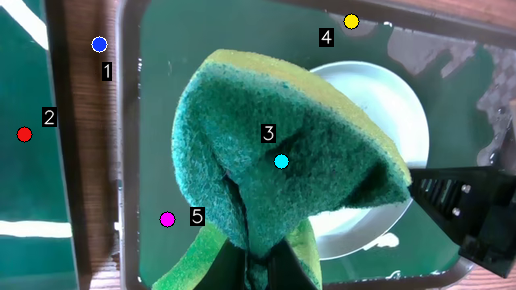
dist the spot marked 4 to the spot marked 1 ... 195 millimetres
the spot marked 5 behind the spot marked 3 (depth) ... 156 millimetres
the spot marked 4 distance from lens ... 216 millimetres
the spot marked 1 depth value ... 183 millimetres
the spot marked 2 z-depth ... 186 millimetres
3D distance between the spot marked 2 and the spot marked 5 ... 122 millimetres
